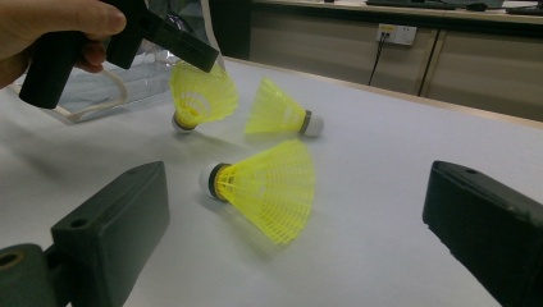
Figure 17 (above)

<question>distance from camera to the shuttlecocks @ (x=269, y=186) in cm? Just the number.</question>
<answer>19.8</answer>
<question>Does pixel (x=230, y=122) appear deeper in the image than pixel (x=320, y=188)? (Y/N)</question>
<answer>Y</answer>
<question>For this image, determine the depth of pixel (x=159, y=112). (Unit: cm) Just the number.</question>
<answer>34.6</answer>
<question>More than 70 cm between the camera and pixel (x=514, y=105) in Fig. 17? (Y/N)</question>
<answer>Y</answer>
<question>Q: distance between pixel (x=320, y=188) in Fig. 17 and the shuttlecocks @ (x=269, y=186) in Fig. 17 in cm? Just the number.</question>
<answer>5.1</answer>
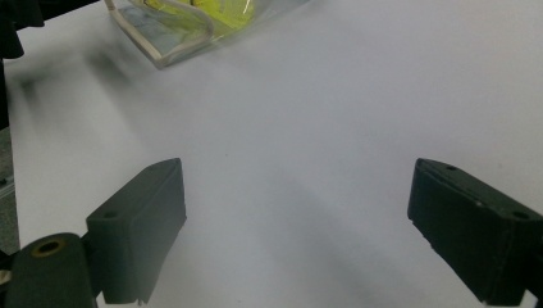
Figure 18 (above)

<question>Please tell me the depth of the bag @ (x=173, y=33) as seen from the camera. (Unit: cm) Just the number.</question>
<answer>33.8</answer>
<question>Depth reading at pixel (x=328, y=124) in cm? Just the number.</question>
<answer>21.6</answer>
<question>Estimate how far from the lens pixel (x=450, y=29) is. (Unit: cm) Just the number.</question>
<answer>26.9</answer>
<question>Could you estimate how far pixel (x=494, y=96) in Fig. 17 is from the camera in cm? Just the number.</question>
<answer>125.3</answer>
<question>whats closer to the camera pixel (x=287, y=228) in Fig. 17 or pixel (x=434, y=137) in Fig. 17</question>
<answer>pixel (x=287, y=228) in Fig. 17</answer>
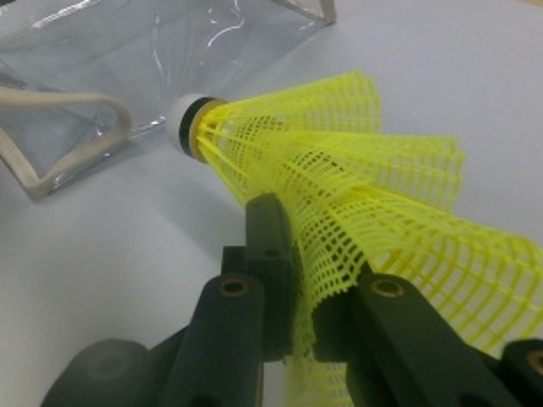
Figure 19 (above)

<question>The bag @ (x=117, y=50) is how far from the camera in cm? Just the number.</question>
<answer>29.9</answer>
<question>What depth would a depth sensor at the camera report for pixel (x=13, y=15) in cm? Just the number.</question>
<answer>35.1</answer>
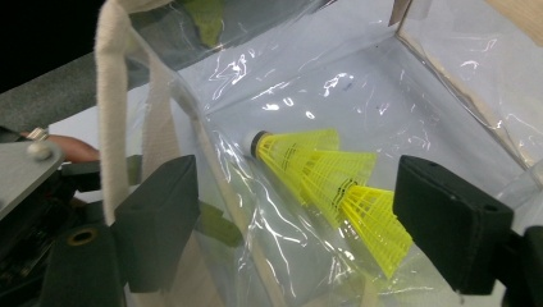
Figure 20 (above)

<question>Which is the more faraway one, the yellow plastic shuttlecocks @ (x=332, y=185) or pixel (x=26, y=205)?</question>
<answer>yellow plastic shuttlecocks @ (x=332, y=185)</answer>
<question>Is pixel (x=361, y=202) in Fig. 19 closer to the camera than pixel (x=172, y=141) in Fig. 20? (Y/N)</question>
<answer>Y</answer>
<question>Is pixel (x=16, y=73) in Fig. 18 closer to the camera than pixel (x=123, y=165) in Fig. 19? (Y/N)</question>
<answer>N</answer>
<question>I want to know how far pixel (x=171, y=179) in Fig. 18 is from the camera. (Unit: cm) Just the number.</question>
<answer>8.5</answer>
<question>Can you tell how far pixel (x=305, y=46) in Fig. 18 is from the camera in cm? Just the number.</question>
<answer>28.6</answer>
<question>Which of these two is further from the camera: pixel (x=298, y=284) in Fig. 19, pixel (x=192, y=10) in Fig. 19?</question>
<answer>pixel (x=192, y=10) in Fig. 19</answer>
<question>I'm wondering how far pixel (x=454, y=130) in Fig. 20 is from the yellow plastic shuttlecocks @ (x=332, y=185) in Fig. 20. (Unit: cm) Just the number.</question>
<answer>13.7</answer>
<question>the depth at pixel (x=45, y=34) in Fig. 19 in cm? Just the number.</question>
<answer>32.3</answer>
